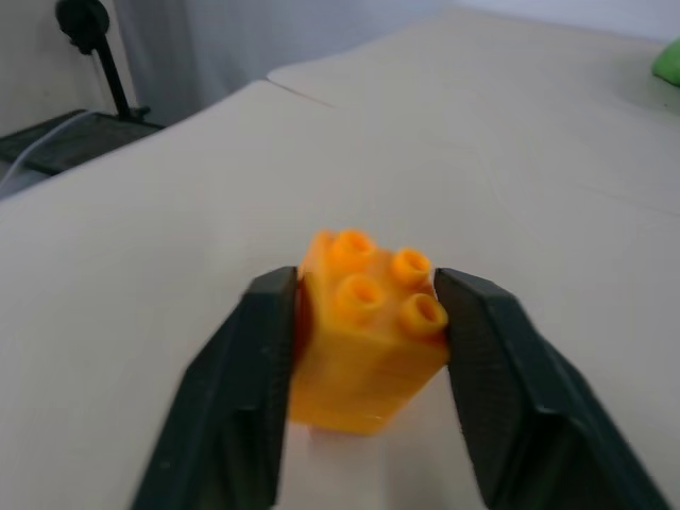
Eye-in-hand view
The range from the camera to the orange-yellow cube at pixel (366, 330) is three inches.
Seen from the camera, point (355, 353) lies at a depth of three inches.
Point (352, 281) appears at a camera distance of three inches.
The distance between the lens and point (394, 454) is four inches.
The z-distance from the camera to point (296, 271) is four inches.
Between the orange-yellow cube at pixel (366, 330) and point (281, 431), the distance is one inch.
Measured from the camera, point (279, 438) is three inches away.
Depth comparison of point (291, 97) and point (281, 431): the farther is point (291, 97).
